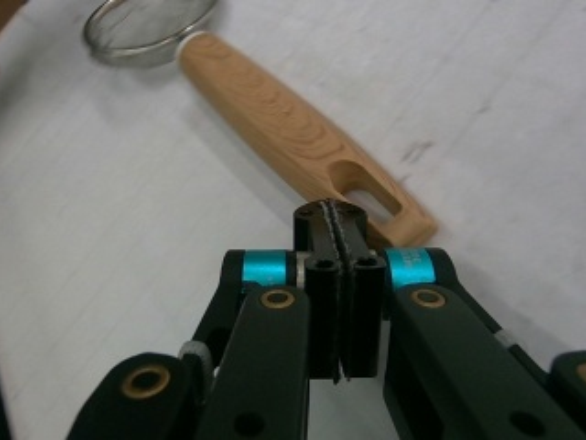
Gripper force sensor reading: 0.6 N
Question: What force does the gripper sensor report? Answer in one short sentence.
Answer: The gripper sensor reports a force of 0.6 N.

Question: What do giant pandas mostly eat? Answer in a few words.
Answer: Mostly bamboo

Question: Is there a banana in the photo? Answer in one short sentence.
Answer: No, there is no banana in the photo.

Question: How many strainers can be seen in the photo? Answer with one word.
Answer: One

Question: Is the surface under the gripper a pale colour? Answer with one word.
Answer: Yes

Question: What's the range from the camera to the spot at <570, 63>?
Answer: 103 mm

